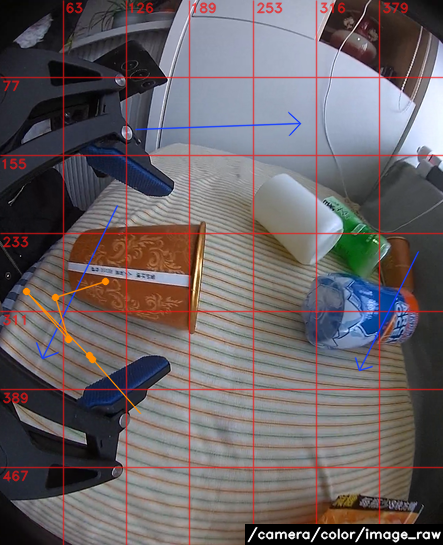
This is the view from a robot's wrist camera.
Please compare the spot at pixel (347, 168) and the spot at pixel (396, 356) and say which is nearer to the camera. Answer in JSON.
{"value": "spot at pixel (396, 356)"}
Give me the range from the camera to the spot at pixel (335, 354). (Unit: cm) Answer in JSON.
{"value_cm": 16.7}
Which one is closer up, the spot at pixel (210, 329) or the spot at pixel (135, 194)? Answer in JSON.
{"value": "spot at pixel (210, 329)"}
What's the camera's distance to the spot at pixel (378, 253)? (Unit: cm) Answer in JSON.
{"value_cm": 21.1}
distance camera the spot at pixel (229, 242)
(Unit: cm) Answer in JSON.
{"value_cm": 22.2}
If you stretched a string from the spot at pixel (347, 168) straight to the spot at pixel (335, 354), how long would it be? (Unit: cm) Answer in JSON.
{"value_cm": 49.8}
